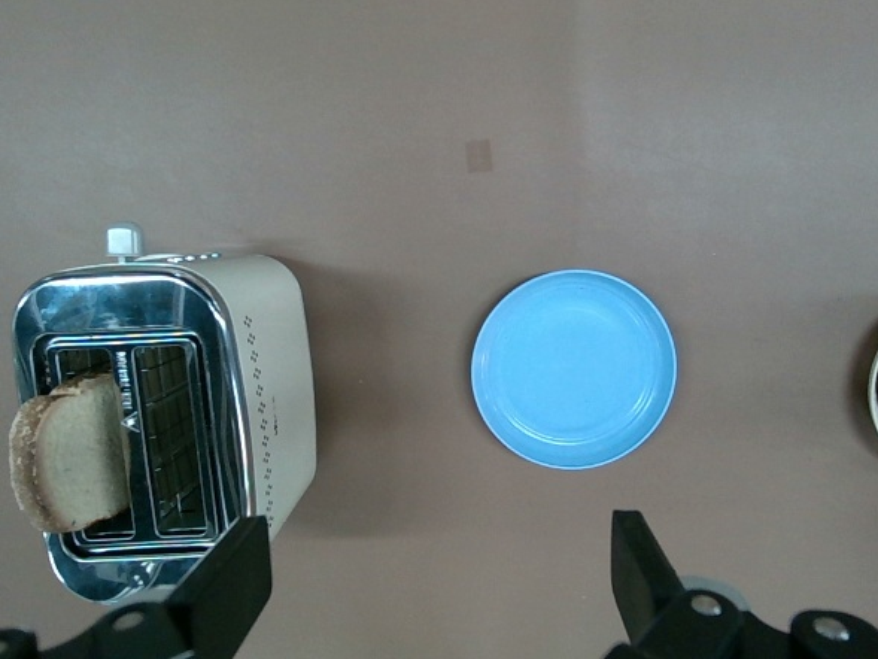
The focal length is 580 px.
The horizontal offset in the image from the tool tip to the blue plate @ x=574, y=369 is 0.102 m right.
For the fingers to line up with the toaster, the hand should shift 0.221 m left.
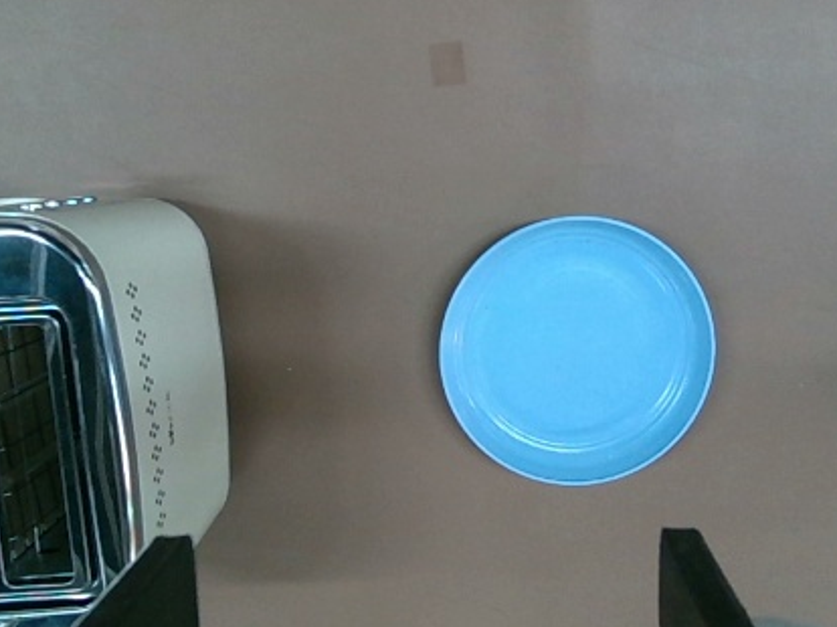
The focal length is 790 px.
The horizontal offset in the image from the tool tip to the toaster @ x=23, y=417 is 0.241 m left.
